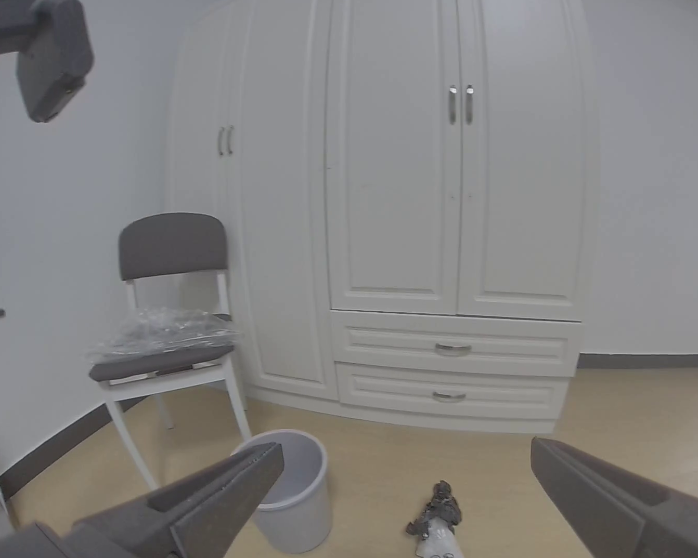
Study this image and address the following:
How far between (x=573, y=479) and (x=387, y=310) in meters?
0.768

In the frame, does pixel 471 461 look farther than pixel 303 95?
No

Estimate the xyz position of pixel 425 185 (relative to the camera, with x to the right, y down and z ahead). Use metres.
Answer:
(0.202, -0.261, 0.710)

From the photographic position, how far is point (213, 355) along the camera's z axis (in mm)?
624

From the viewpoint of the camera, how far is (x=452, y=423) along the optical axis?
2.662 ft

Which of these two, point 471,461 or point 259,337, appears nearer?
point 471,461

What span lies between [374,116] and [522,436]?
1.151 m

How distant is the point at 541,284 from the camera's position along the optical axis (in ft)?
2.070

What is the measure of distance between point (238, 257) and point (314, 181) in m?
0.399

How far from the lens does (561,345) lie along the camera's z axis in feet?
2.024

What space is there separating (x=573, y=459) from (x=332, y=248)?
2.671 feet

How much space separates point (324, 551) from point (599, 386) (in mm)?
1351

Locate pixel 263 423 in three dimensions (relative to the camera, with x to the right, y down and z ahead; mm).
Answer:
(-352, 549, 963)

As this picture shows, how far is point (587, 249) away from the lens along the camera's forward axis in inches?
22.18

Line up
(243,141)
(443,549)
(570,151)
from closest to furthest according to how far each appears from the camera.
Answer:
(443,549), (570,151), (243,141)

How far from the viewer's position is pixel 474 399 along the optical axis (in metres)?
0.758

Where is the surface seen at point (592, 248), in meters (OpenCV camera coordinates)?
(0.657, -0.105, 0.556)

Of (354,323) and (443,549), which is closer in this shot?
(443,549)

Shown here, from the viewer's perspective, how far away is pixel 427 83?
2.142ft

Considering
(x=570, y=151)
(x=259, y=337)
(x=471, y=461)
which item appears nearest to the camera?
(x=570, y=151)

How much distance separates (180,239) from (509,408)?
125.3 cm

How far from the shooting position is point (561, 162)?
0.555 meters

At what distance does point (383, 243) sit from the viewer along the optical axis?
0.783 m
